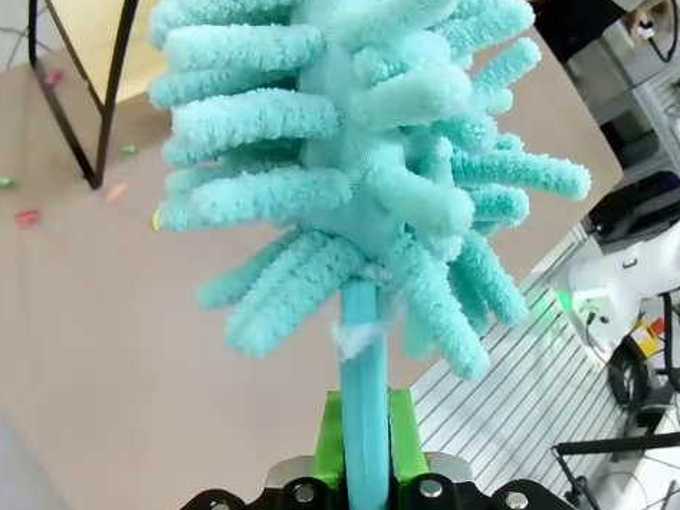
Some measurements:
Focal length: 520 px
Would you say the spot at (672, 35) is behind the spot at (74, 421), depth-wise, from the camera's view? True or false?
True.
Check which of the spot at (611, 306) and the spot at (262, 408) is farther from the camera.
spot at (611, 306)
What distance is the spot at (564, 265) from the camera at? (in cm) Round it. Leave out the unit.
108
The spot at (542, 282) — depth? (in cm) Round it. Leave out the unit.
103
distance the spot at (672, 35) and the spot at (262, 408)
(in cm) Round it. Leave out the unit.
230
